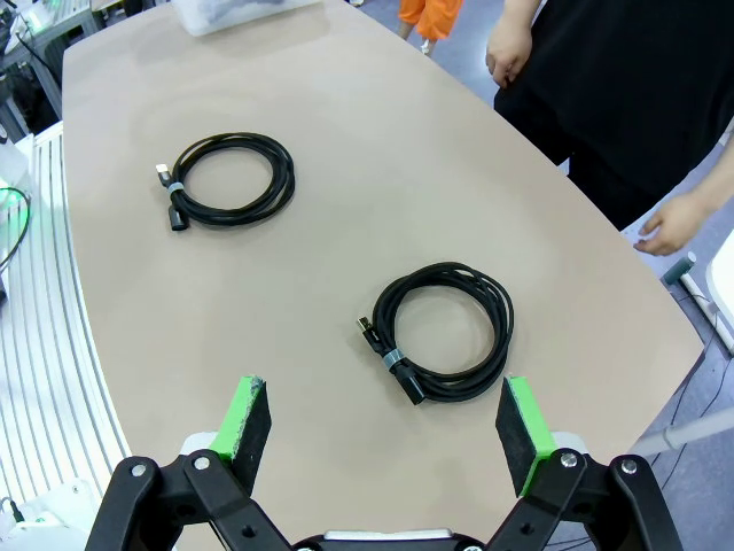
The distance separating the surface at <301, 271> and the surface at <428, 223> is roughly 15 cm.
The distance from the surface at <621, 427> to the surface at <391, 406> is 24 cm.
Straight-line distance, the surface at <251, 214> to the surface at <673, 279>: 175 cm.
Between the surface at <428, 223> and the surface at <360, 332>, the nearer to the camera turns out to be the surface at <360, 332>.
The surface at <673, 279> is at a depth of 145 cm.
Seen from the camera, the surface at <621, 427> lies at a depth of 35 cm.
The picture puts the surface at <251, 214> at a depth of 43 cm.
